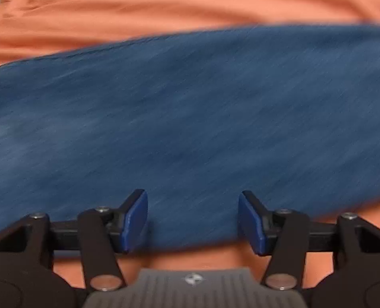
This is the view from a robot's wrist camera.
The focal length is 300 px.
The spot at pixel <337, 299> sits 5 centimeters from the camera.
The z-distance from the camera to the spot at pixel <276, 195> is 19 centimeters.
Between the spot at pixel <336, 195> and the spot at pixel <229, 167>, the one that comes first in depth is the spot at pixel <336, 195>.
